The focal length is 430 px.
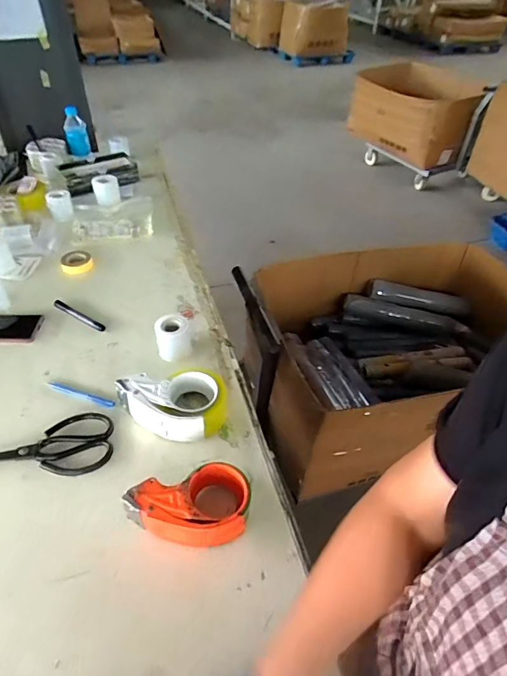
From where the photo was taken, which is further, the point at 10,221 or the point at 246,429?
the point at 10,221

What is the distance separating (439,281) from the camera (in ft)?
4.621

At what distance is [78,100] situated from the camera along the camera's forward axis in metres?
1.338

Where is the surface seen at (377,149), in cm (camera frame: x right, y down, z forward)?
(72.6, -110.1, 250.6)

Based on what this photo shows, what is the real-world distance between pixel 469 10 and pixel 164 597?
211.5 cm

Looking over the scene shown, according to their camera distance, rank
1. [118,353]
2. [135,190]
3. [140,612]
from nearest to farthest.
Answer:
[140,612] < [118,353] < [135,190]

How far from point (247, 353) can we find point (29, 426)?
2.940ft

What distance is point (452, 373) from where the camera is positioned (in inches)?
50.93

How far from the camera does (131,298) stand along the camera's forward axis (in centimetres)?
90.8

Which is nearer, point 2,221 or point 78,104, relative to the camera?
point 2,221

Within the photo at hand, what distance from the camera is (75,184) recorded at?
119.0 centimetres

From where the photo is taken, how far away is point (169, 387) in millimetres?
676

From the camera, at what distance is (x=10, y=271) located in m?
0.945

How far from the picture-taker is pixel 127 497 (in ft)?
1.761

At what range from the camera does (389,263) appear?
140.3 cm

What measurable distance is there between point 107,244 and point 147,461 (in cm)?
58.7

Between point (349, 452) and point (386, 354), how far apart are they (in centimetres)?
46.5

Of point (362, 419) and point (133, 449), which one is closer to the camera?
point (133, 449)

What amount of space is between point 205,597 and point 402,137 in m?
2.354

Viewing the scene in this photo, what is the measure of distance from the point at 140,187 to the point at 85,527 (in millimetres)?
919

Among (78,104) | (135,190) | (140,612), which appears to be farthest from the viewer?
(78,104)

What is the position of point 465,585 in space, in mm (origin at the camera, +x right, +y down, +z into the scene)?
(130, 152, 264)

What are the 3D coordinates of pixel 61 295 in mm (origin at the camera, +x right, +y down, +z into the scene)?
(-394, -87, 882)
